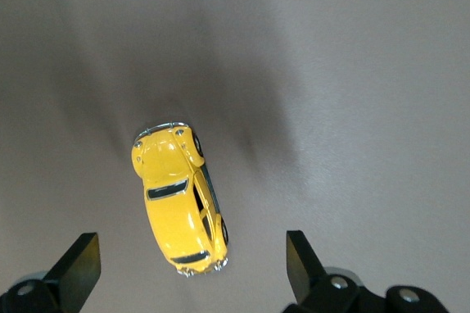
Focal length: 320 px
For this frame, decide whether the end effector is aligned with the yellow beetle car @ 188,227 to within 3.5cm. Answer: yes
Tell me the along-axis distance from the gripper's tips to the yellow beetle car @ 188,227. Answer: about 4.1cm
